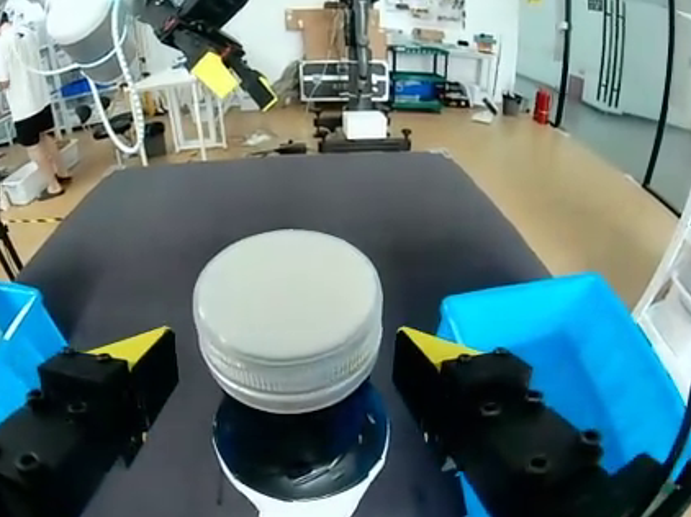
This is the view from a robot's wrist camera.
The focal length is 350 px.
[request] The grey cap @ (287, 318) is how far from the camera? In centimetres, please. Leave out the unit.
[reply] 6
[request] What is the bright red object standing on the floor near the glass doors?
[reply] It looks like a fire extinguisher.
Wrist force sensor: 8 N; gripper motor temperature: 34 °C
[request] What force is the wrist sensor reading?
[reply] 8 N
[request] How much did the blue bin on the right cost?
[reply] Can't tell from the photo.
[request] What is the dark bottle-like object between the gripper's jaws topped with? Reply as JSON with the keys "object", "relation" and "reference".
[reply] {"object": "pale screw cap", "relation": "on", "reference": "dark bottle-like object"}
